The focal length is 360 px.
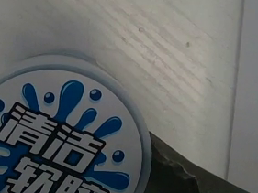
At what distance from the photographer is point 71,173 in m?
0.113

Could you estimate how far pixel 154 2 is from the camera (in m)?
0.177

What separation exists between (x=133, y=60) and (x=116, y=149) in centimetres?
7.5

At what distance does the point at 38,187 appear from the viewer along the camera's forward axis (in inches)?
4.41

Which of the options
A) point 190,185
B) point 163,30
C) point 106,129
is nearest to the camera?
point 190,185

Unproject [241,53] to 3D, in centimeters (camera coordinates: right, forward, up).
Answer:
(5.3, 18.3, 2.1)

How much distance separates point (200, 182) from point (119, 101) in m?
0.034

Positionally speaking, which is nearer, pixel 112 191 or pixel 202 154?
pixel 112 191

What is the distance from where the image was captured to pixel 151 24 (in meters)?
0.179

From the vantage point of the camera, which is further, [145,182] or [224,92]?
[224,92]

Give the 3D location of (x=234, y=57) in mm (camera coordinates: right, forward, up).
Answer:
(51, 188, 20)

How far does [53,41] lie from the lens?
17.4 centimetres

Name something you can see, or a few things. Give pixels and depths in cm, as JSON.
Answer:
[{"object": "jar", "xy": [53, 159], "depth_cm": 11.2}]

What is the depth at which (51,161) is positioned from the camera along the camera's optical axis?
0.112 metres

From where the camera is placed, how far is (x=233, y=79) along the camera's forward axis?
0.624 ft

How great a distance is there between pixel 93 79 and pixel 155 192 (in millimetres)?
40

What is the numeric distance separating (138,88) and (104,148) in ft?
0.243

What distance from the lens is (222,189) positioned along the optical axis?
3.52 inches
